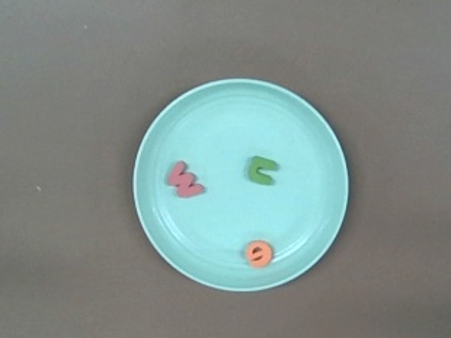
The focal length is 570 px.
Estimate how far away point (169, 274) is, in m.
0.575
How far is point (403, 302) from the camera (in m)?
0.573
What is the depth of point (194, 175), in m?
0.540
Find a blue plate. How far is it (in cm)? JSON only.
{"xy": [229, 126], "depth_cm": 52.5}
